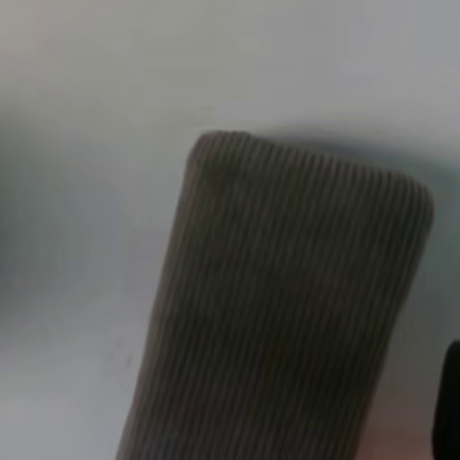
Right now, the ribbed block @ x=292, y=290 is 2 inches from the gripper tips.
